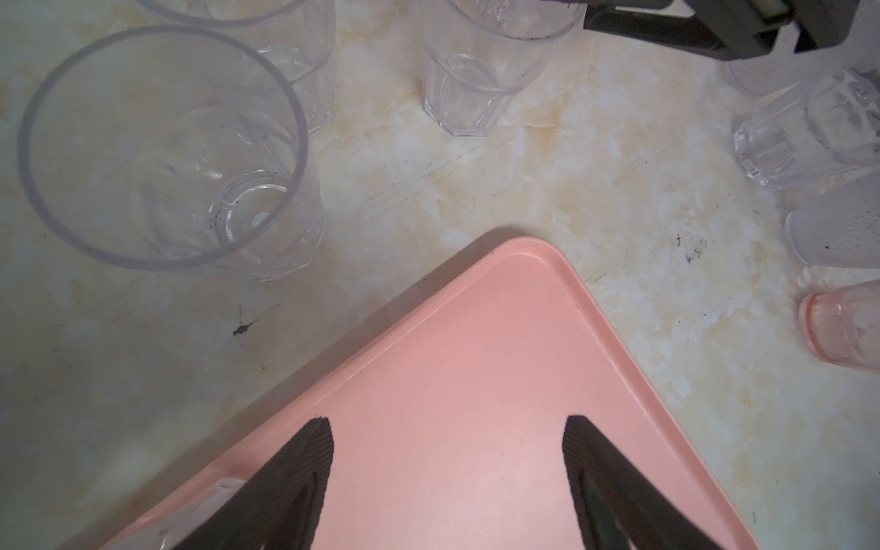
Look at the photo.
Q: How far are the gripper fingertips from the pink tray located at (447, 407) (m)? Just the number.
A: 0.097
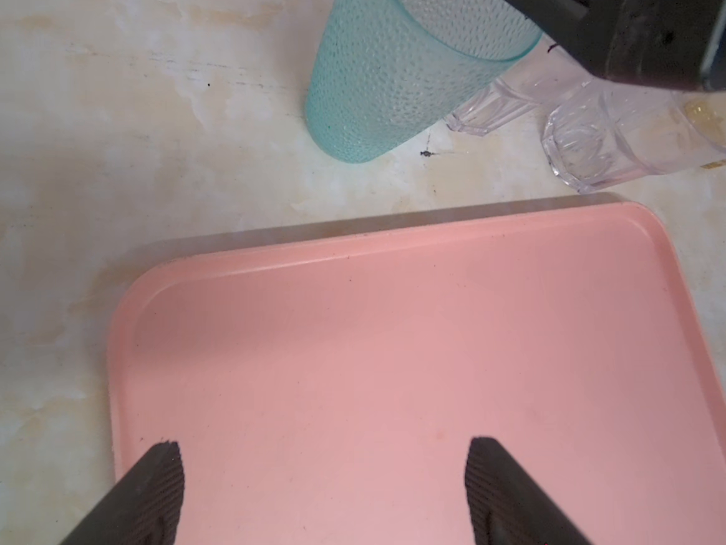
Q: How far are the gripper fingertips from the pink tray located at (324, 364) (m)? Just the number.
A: 0.122
